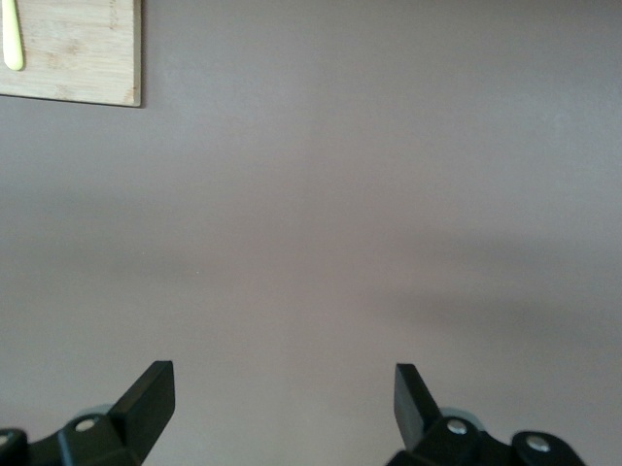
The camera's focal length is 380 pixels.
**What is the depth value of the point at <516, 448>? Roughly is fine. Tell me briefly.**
The point at <516, 448> sits about 10 cm away.

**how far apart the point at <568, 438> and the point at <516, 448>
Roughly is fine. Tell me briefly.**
My estimate is 59 cm.

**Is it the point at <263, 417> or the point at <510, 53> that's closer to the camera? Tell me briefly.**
The point at <510, 53> is in front.

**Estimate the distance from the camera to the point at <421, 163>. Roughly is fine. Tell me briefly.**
That's 47 cm.

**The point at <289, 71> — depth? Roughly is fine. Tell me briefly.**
Estimated at 47 cm.

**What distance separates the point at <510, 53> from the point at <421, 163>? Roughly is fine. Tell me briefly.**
It comes to 16 cm.

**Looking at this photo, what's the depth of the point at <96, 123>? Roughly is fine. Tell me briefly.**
Roughly 51 cm from the viewpoint.

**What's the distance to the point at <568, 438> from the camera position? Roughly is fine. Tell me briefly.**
53 cm.

